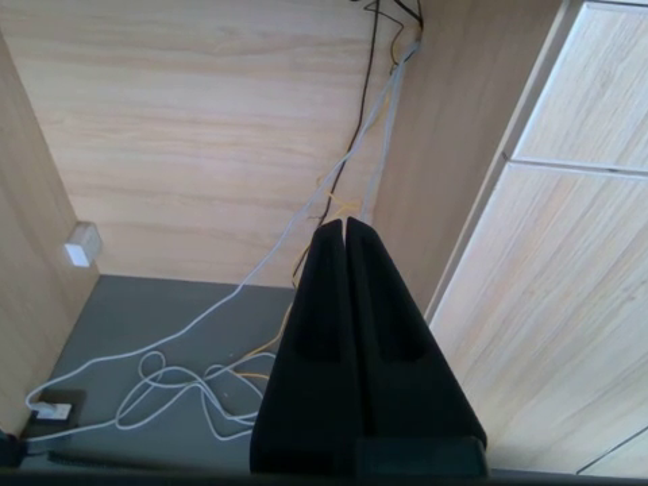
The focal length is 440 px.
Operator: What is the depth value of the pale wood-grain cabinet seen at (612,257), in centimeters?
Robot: 47.6 centimeters
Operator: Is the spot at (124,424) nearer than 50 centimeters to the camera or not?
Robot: no
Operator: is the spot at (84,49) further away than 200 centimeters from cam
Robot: no
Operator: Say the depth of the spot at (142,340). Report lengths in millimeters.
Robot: 1136 millimeters
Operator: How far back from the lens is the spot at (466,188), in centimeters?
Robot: 49.4 centimeters
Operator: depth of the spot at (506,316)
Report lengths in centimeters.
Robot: 55.4 centimeters
